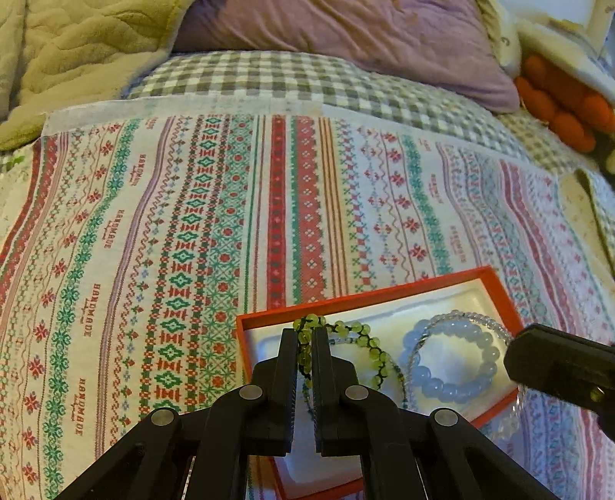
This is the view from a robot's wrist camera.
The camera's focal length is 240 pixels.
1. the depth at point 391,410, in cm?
around 6.8 cm
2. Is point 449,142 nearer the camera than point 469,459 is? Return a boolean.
false
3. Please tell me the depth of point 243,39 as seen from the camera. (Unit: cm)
around 34.9 cm
